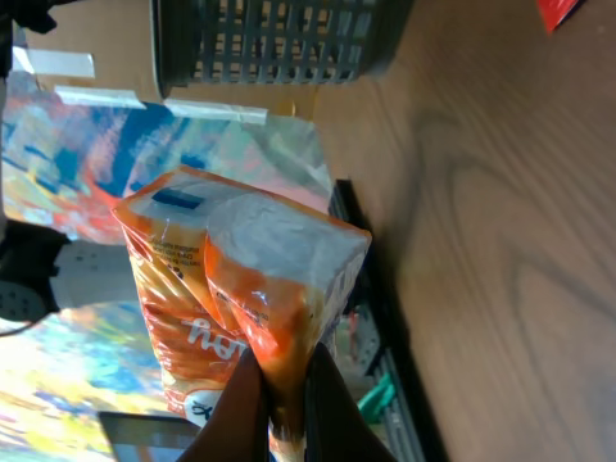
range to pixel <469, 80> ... 35 centimetres.
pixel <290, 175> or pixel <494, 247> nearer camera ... Pixel <494, 247>.
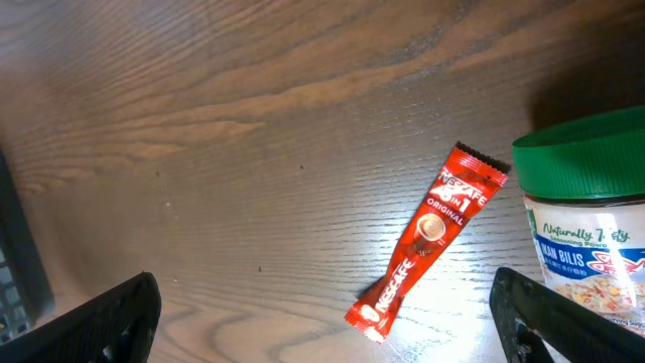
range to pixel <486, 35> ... 18 centimetres.
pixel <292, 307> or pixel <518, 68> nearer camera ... Pixel <518, 68>.
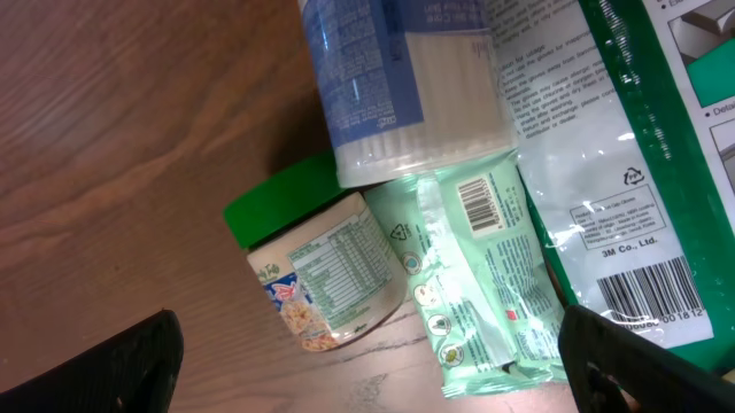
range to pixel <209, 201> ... 25 centimetres.
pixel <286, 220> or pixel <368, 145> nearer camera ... Pixel <368, 145>.
